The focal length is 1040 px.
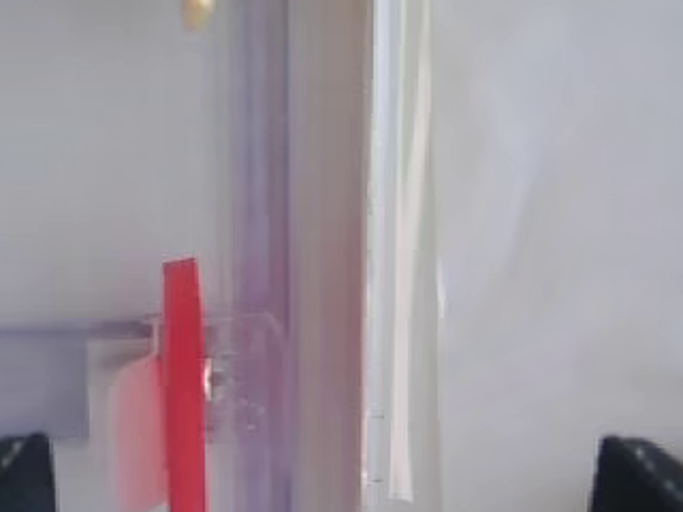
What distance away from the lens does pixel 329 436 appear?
12.22 inches

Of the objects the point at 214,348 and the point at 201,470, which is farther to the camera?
the point at 214,348

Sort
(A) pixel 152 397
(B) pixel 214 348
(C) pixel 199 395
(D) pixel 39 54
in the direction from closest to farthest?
(C) pixel 199 395 → (A) pixel 152 397 → (D) pixel 39 54 → (B) pixel 214 348

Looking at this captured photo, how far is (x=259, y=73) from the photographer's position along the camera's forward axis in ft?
0.940

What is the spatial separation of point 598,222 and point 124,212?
13.9 cm

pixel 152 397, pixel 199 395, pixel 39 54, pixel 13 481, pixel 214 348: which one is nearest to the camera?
pixel 13 481

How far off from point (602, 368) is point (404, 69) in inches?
4.36

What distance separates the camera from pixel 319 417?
0.309 meters

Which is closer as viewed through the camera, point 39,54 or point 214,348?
point 39,54

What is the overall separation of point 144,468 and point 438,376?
103mm

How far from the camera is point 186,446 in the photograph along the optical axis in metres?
0.221

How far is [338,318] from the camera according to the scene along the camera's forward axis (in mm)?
304

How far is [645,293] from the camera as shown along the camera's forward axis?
0.321m

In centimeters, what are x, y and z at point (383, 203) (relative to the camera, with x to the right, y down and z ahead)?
(1.2, -1.5, 29.9)

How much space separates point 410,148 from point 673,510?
0.683 ft

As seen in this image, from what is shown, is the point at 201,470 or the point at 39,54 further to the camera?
the point at 39,54

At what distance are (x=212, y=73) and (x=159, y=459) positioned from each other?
106mm

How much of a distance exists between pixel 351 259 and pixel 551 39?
0.280ft

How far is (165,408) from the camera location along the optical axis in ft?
0.727

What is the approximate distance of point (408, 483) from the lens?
322 mm

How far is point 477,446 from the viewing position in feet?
1.058

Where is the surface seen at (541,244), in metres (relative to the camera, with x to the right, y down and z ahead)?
(0.059, -0.004, 0.312)

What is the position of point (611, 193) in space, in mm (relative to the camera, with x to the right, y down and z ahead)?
(80, -19, 313)
